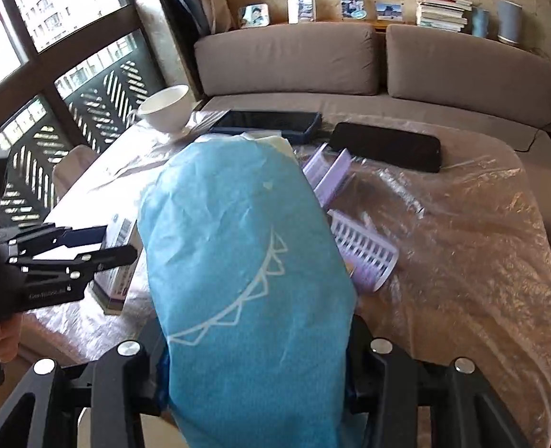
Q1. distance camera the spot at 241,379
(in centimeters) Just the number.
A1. 7

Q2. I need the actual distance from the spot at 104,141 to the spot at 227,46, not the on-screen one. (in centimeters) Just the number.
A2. 79

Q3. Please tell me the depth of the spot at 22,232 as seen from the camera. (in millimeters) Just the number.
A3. 196

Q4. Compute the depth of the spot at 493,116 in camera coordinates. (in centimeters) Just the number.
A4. 101

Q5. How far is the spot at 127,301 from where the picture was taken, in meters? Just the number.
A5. 0.26

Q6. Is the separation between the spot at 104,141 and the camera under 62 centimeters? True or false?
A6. false

